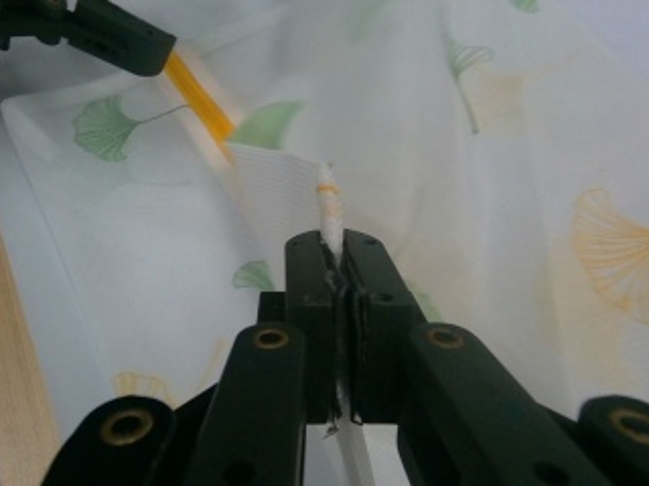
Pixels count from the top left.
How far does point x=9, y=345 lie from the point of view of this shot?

About 18.5 centimeters.

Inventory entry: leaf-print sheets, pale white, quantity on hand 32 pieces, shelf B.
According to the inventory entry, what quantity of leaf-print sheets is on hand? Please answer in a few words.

32 pieces

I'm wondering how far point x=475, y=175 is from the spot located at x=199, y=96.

About 15.2 centimeters.

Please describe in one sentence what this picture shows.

A black gripper holds a narrow white piece with a yellow band near its tip, over a pale sheet-like material printed with green and yellow leaves, while another black device is partly visible at the upper left beside a yellow strip.

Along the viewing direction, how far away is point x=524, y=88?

About 24.7 centimeters.

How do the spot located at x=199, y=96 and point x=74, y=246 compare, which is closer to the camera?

Point x=74, y=246.

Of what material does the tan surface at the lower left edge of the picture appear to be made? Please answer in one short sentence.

It appears to be made of wood.

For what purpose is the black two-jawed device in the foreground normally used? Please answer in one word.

Gripping

